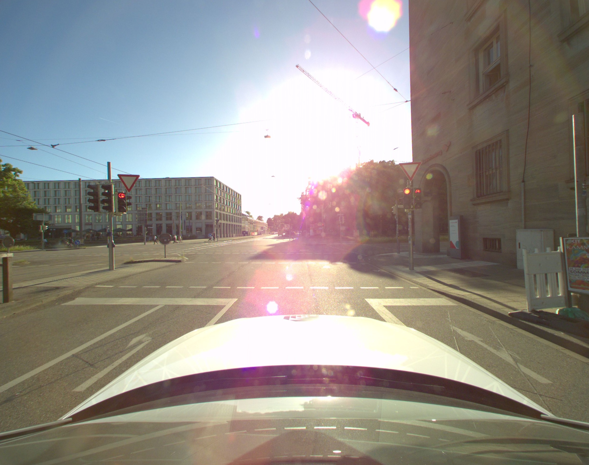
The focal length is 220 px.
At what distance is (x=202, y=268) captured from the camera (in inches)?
375

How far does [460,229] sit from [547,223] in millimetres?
3218

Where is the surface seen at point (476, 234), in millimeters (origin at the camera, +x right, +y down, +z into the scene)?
(7536, 156, 9337)

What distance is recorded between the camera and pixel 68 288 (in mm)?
6161

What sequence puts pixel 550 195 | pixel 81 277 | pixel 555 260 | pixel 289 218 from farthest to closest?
pixel 289 218
pixel 81 277
pixel 550 195
pixel 555 260

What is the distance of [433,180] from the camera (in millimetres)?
13234

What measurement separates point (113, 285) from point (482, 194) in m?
13.8

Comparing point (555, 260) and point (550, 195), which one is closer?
point (555, 260)

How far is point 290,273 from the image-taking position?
857 centimetres

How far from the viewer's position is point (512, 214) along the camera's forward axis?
7.77 m

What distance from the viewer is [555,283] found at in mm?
3685

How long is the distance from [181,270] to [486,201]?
12.6m

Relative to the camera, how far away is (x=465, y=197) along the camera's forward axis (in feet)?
32.6

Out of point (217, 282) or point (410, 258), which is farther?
point (410, 258)

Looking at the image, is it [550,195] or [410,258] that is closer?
[550,195]

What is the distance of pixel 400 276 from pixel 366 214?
38838 mm

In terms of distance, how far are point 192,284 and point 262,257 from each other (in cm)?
731

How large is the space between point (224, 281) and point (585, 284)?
7832 mm

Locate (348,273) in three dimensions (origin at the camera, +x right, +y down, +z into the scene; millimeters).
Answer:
(1889, 1581, 8334)

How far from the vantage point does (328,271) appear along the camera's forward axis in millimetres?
8754

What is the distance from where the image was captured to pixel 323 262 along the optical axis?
37.8ft

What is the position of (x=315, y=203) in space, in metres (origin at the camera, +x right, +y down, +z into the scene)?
(3.42, -5.73, 46.10)

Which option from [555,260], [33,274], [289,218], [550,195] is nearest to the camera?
[555,260]
